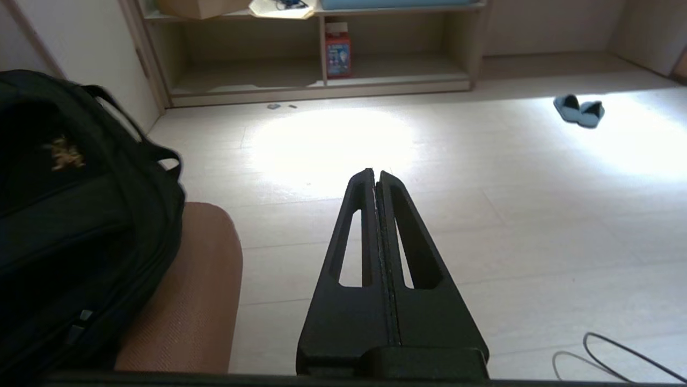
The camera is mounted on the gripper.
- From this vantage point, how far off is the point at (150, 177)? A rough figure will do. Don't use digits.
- Thirty-four centimetres
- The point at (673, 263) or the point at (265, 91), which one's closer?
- The point at (673, 263)
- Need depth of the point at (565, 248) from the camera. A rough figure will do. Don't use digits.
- One hundred two centimetres
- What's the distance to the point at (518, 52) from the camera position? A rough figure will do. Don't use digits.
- Two hundred thirty-two centimetres
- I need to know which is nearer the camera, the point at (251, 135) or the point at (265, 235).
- The point at (265, 235)
